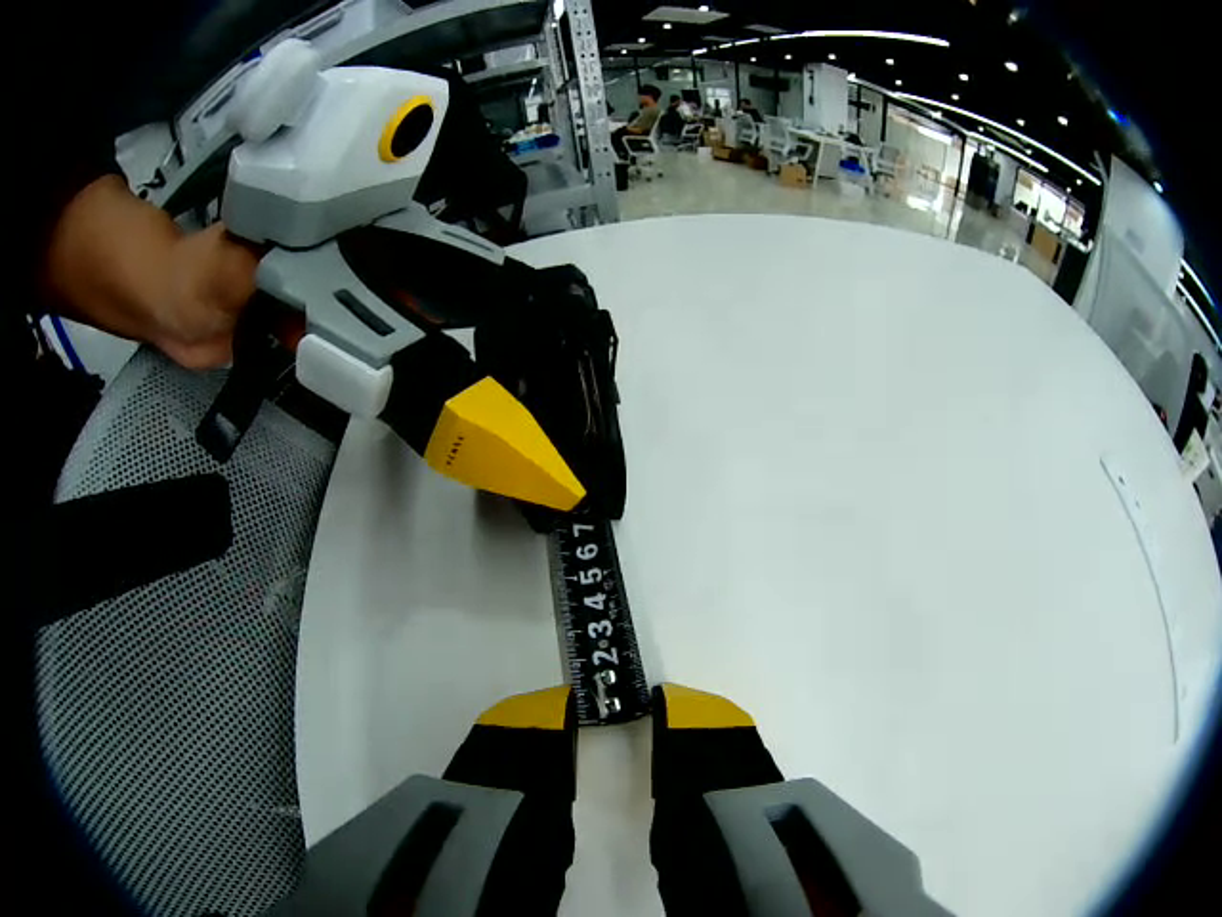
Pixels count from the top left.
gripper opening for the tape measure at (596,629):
2.2cm
